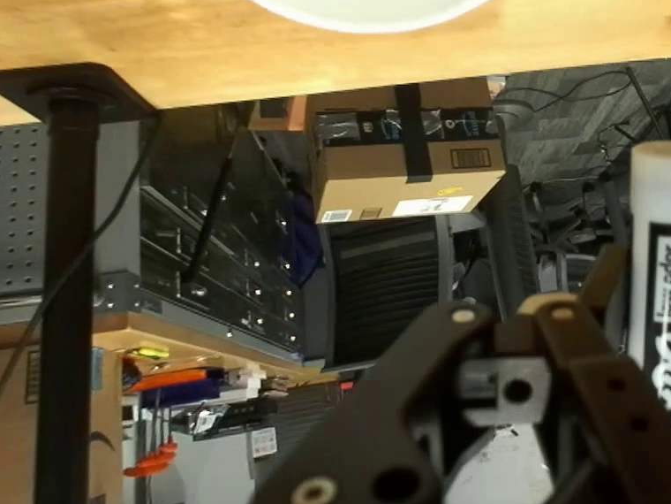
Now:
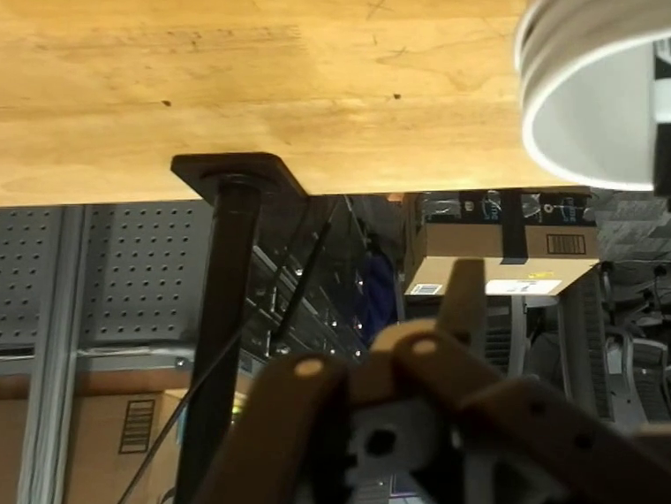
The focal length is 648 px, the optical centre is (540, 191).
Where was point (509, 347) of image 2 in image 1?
[438, 271]
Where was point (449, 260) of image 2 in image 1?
[353, 183]
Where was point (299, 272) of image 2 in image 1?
[204, 212]
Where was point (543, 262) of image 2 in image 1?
[449, 177]
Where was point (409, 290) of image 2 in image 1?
[319, 219]
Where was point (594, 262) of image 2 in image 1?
[501, 174]
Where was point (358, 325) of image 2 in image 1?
[285, 265]
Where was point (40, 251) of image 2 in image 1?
out of view
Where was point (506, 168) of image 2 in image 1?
[357, 65]
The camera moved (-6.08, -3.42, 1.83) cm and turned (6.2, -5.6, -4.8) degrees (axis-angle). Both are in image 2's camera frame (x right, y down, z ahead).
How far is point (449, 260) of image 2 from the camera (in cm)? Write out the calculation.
Same point in image 1: (353, 183)
Lens distortion: small
Corrected for the turn = (353, 183) rotated by (-6.2, 5.6, 4.8) degrees = (418, 240)
Shift in x = 418 − 449 = -31 px
Pixels from centre = 418 − 540 = -122 px
Depth = (focal length × move right − pixels from centre × move ahead) / shift = (648 × (-6.08) − (-122) × 1.83) / (-31) = (-3939.84 − (-223.26)) / (-31) = -3716.58 / (-31) = 119.9 cm
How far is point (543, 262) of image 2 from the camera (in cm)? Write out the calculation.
Same point in image 1: (449, 177)
Lens distortion: small
Corrected for the turn = (449, 177) rotated by (-6.2, 5.6, 4.8) degrees = (511, 242)
Shift in x = 511 − 543 = -32 px
Pixels from centre = 511 − 540 = -29 px
Depth = (focal length × move right − pixels from centre × move ahead) / shift = (648 × (-6.08) − (-29) × 1.83) / (-32) = (-3939.84 − (-53.07)) / (-32) = -3886.77 / (-32) = 121.5 cm
